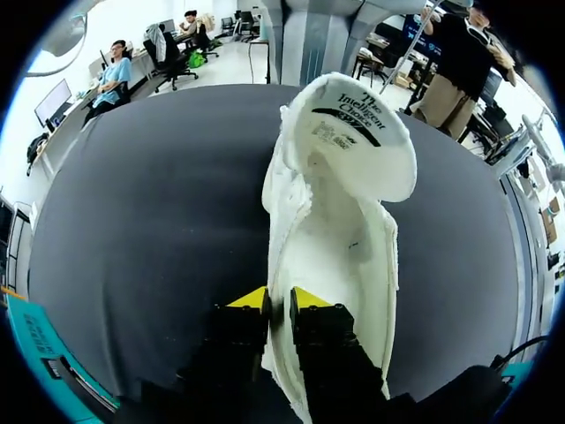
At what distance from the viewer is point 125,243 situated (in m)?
0.183

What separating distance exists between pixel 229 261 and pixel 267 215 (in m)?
0.064

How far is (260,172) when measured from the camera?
232 millimetres

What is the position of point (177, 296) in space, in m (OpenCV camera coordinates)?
(-0.109, 0.084, 0.163)

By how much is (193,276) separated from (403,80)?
13.444 ft

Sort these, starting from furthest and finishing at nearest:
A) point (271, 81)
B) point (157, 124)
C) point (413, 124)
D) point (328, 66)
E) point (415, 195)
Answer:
point (271, 81) → point (328, 66) → point (413, 124) → point (157, 124) → point (415, 195)

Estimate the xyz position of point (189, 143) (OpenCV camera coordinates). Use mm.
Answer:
(-147, -117, 258)

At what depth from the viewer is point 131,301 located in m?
0.152

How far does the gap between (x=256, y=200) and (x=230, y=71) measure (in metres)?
2.834

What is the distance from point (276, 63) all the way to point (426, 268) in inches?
31.24

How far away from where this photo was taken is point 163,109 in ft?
1.041

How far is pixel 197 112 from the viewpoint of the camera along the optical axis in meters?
0.299

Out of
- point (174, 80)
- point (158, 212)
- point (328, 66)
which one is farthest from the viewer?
point (174, 80)

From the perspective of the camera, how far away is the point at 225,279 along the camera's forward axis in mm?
175

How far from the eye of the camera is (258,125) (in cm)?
27.7

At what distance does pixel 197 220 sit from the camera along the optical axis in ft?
0.661

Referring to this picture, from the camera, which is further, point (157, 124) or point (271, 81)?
point (271, 81)

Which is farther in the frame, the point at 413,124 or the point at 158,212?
the point at 413,124

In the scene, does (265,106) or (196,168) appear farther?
(265,106)

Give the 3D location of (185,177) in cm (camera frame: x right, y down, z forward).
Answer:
(-13.1, -5.4, 22.8)

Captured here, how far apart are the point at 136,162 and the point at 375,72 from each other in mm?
3844

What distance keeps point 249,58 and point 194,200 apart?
3.497 meters

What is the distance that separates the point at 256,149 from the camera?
0.825 ft
